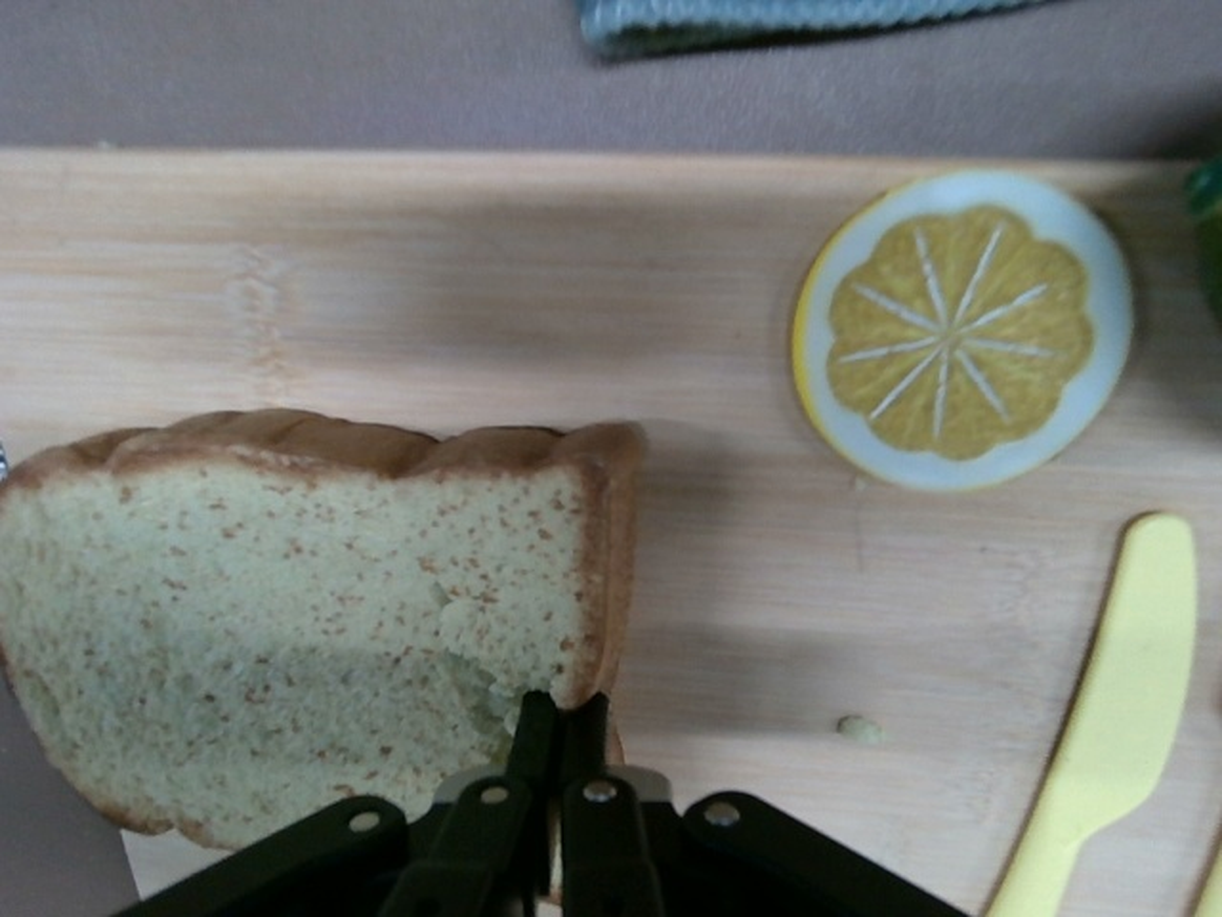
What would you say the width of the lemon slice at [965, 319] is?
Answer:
About 5.8 centimeters across.
